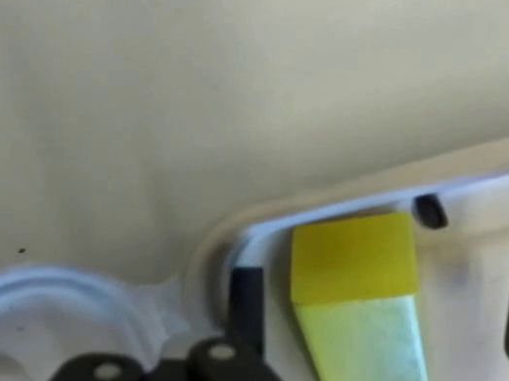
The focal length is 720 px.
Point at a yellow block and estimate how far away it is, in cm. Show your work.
Location: (354, 262)
Edge pixels: (301, 328), (417, 315)
Size in pixels = √((417 − 301)² + (328 − 315)²) = 117 px
Real size ≈ 2.8 cm
Distance from the camera = focal length × real size / size in pixels = 720 × 2.8 / 117 = 17.2 cm
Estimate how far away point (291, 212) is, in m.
0.174
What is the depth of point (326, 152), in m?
0.195
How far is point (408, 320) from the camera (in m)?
0.168
